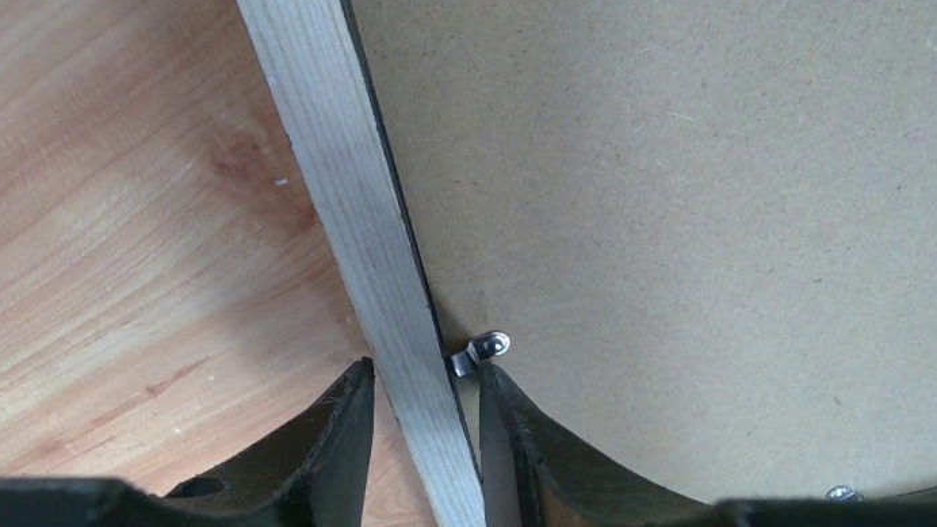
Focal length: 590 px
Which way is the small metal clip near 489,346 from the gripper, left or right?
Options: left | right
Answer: right
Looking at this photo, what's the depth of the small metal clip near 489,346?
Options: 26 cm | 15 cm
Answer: 15 cm
